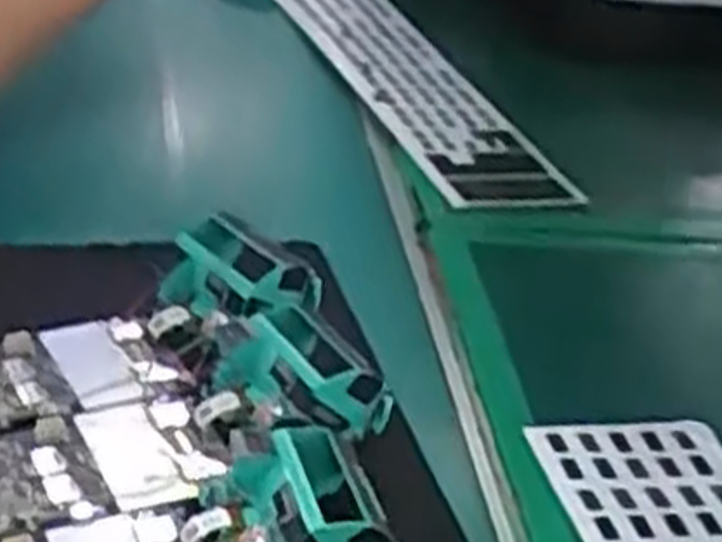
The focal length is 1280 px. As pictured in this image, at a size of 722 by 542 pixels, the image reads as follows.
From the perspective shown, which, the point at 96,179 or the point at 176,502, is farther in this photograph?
the point at 96,179

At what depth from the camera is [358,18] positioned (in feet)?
3.455

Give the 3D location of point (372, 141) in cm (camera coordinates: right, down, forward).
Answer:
(0.8, -9.1, 90.3)

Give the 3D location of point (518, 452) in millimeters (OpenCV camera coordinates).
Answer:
(72, 83, 586)

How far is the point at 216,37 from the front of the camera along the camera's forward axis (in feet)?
3.404

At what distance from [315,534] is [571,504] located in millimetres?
136

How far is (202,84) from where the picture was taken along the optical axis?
3.356 ft

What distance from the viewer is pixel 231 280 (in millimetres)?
590

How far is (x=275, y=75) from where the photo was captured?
990mm

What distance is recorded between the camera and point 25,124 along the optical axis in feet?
3.639

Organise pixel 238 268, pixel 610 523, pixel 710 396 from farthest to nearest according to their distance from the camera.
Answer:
pixel 710 396, pixel 238 268, pixel 610 523

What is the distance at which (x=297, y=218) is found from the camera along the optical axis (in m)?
0.895

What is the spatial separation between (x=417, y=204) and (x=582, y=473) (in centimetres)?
29.4

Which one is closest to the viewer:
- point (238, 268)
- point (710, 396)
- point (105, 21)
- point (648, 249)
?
point (238, 268)

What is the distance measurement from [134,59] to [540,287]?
0.428 m

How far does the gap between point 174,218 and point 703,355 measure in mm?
432

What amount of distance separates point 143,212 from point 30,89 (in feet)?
0.532

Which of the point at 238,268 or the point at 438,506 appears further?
the point at 238,268

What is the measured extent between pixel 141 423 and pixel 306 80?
0.490 metres

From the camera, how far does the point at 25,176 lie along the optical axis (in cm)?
110.6

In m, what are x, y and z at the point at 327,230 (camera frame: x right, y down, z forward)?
(-0.023, -0.027, 0.853)

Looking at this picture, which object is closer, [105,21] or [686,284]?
[686,284]

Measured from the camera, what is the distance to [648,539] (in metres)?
0.513
